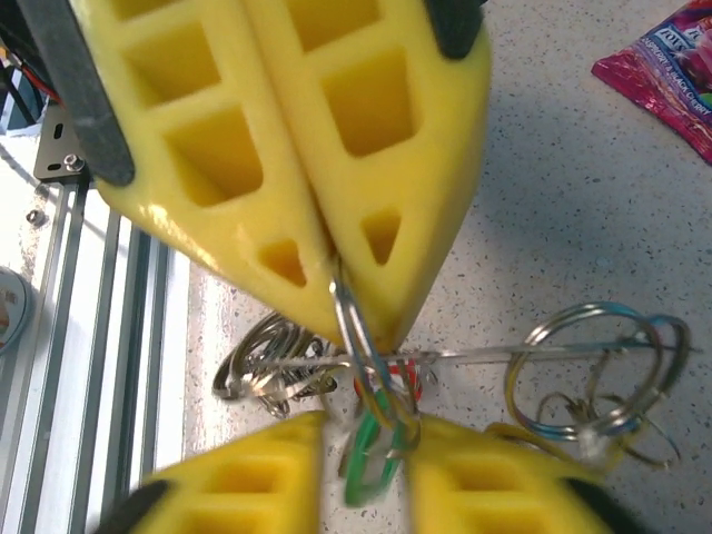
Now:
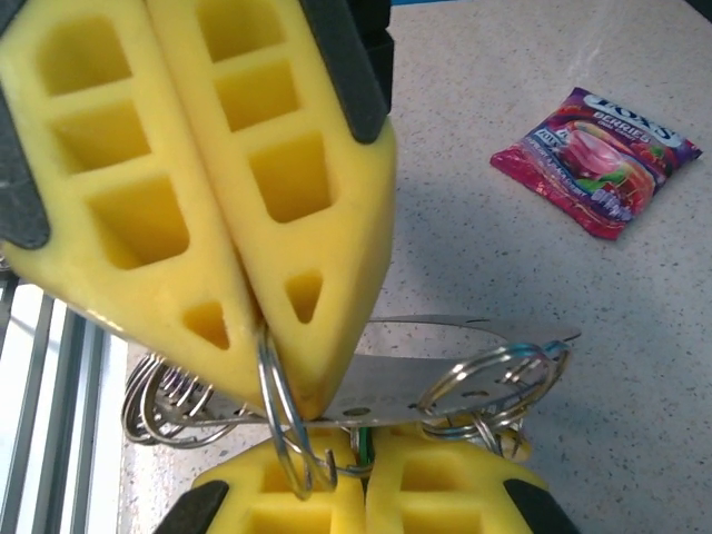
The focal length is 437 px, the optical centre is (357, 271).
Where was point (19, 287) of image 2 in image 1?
[89, 191]
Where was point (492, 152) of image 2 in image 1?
[595, 59]
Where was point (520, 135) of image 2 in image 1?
[633, 36]
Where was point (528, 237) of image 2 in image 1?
[627, 163]
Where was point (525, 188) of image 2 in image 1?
[631, 103]
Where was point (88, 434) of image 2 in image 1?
[156, 336]
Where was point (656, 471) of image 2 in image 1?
out of view
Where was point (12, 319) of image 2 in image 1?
[85, 223]
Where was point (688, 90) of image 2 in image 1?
out of view
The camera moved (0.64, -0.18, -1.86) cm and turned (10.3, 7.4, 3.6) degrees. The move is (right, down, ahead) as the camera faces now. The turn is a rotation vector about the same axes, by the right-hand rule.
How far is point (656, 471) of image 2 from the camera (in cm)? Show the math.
Same point in image 1: out of view, so can't triangulate
Estimated depth ≈ 27.1 cm
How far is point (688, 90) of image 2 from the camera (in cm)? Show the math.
Same point in image 1: out of view, so can't triangulate
Estimated depth ≈ 48.0 cm
